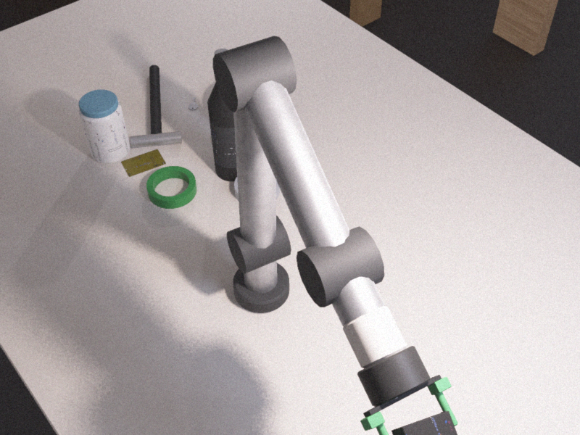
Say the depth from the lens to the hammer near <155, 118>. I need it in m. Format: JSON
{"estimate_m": 1.67}
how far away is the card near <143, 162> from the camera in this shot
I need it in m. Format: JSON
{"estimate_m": 1.61}
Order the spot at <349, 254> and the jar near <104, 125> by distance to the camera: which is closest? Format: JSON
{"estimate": "spot at <349, 254>"}
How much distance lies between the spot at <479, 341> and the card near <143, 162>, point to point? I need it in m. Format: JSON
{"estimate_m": 0.80}
